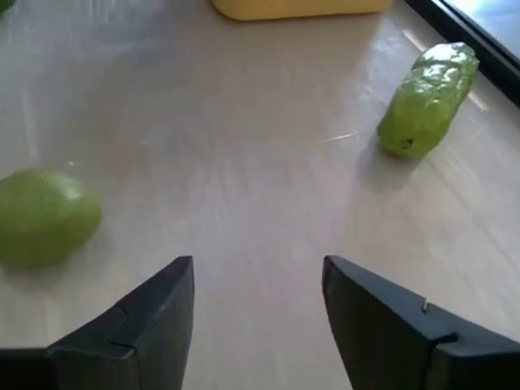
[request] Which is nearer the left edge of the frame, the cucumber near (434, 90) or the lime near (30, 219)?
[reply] the lime
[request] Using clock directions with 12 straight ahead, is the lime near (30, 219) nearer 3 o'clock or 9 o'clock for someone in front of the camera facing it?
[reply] 3 o'clock
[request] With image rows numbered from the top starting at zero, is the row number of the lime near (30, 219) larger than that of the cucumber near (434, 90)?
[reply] yes
